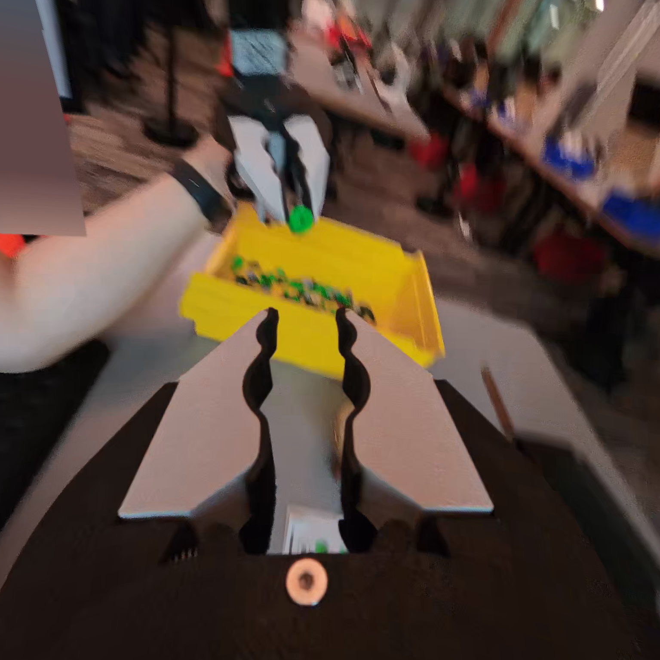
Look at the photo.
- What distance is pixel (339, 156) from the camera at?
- I'd estimate 3.28 metres.
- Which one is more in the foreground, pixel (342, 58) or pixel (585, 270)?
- Looks like pixel (342, 58).
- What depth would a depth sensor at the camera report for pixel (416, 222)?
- 2.96 metres.
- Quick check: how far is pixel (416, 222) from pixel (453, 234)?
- Estimated: 0.36 metres.
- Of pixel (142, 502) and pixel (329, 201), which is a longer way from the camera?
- Pixel (329, 201) is the farther one.
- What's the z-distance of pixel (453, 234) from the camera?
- It's about 3.05 metres away.
